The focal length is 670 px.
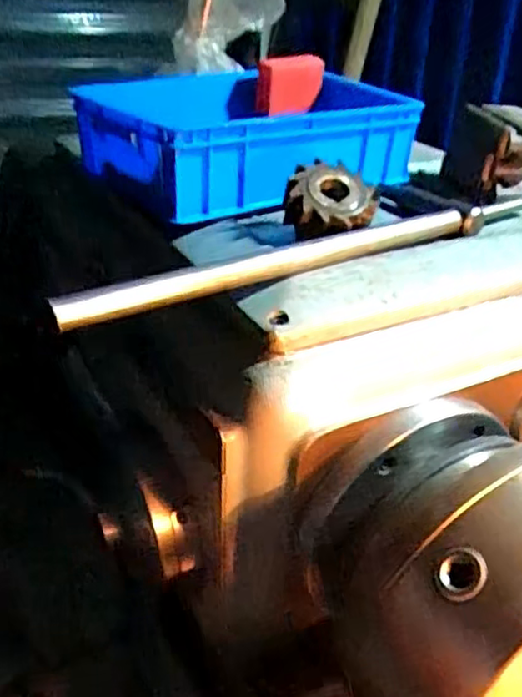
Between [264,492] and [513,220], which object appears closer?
[264,492]

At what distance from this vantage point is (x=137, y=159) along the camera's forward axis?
59.0cm

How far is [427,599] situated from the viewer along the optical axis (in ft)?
1.235

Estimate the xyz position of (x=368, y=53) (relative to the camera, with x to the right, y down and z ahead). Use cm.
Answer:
(20.4, -56.0, 129.3)

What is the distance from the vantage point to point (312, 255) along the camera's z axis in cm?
49.6

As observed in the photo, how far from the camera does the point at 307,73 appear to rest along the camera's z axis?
71.7 cm

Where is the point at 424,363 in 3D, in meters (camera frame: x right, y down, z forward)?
(0.122, 0.011, 0.497)

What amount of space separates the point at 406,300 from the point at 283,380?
0.125 m

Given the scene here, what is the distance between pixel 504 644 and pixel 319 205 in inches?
13.16

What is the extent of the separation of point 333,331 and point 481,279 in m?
0.153

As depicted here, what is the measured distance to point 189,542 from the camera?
567 mm

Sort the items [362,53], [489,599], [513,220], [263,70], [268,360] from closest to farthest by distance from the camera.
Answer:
[489,599]
[268,360]
[513,220]
[263,70]
[362,53]

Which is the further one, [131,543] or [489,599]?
[131,543]

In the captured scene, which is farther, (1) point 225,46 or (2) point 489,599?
(1) point 225,46

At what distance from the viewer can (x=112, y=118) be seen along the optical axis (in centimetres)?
57.6

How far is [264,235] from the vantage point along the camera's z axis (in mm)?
575

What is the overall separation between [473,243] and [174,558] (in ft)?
1.227

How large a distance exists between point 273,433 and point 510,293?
24.5 centimetres

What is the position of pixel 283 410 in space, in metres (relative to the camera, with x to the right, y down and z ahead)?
(0.016, 0.042, 0.450)

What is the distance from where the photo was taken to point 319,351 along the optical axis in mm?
470

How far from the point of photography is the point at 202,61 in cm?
76.7

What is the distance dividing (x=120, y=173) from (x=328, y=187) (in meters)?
0.207

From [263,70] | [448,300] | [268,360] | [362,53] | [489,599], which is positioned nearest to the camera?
[489,599]
